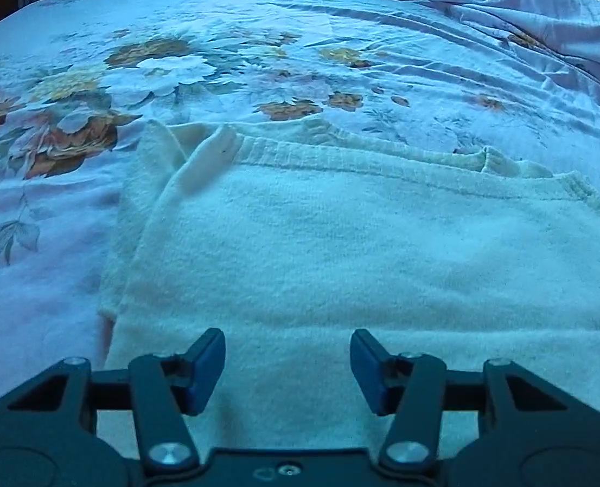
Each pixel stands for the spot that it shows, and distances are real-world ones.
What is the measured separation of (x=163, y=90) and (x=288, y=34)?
0.272m

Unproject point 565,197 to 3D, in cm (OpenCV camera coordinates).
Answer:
(25.1, -4.3, 32.1)

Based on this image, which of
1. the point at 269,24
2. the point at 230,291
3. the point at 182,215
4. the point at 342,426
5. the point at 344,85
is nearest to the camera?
the point at 342,426

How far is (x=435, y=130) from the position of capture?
0.384 meters

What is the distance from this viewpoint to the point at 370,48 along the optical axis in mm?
565

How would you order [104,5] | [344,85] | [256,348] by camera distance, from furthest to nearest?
[104,5]
[344,85]
[256,348]

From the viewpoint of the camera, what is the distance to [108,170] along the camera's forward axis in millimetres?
289

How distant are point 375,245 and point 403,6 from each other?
91.1cm

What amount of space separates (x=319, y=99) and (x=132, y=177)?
0.229 m

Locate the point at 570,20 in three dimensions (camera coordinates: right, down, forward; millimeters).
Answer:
(573, -467, 612)

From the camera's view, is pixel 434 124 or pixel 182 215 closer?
pixel 182 215

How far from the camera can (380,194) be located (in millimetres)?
289

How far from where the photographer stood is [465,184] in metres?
0.312

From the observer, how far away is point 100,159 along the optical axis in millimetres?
300

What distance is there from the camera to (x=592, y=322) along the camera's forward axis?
8.71 inches

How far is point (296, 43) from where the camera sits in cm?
53.5

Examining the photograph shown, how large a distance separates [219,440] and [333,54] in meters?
0.513

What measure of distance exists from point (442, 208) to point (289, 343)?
0.546 ft

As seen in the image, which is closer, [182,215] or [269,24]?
[182,215]

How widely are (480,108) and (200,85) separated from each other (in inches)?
13.07

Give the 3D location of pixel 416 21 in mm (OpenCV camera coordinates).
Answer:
(234, -440, 694)

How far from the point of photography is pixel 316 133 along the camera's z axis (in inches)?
12.91
